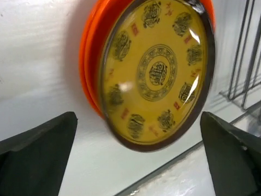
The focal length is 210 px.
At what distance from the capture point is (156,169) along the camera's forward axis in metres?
0.306

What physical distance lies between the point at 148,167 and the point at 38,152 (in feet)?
0.699

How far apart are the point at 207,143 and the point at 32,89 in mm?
131

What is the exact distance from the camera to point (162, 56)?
0.643 ft

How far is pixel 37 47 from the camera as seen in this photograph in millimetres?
155

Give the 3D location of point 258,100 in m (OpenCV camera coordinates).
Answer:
(0.269, 0.006, 0.427)

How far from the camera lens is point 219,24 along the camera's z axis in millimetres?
262

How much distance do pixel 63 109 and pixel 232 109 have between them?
12.03 inches

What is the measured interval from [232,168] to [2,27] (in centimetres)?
15.6

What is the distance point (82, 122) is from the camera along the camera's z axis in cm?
20.2

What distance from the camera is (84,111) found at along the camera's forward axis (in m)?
0.199

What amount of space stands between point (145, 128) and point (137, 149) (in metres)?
0.022

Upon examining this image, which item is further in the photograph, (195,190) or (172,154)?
(195,190)

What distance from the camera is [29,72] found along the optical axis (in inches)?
6.28

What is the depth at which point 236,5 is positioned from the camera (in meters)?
0.266

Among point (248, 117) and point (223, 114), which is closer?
point (223, 114)

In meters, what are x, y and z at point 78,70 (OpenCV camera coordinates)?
(-0.043, -0.023, 0.179)

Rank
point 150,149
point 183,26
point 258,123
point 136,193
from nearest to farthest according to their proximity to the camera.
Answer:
1. point 183,26
2. point 150,149
3. point 136,193
4. point 258,123

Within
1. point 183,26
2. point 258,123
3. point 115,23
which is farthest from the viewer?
point 258,123

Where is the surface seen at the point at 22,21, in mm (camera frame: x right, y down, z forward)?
(-72, -51, 144)

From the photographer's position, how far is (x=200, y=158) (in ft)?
1.207

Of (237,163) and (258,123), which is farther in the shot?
(258,123)

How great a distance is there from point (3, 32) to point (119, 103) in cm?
9.6
